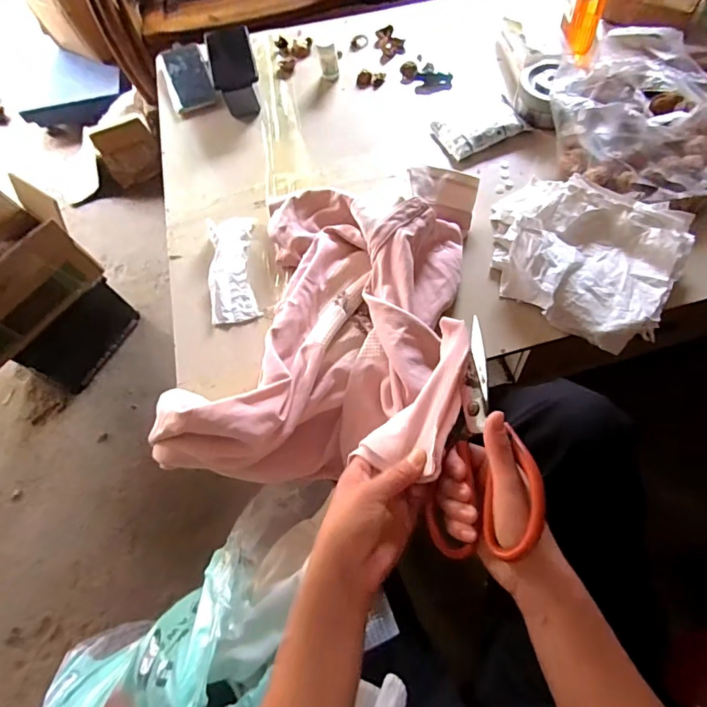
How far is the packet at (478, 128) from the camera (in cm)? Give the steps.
Endpoints: (437, 144), (513, 107)
Real size: about 13.2 cm
Apparent size = sqrt((513 - 437)^2 + (144 - 107)^2) = 85 px
Focal length: about 460 px
Distance = focal length * real size / apparent size = 460 * 13.2 / 85 = 71.4 cm
